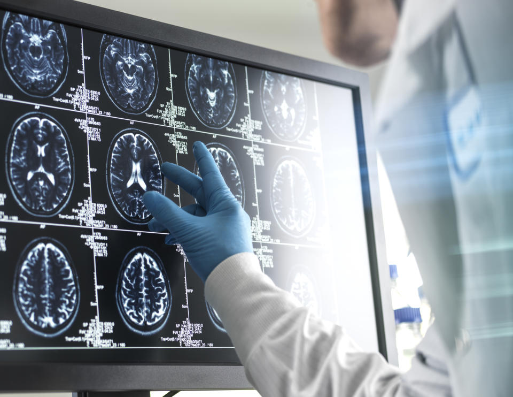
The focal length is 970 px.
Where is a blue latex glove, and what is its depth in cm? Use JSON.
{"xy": [202, 218], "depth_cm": 132.8}
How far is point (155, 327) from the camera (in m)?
1.303
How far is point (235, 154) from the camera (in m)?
1.481
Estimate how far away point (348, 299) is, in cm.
154.9
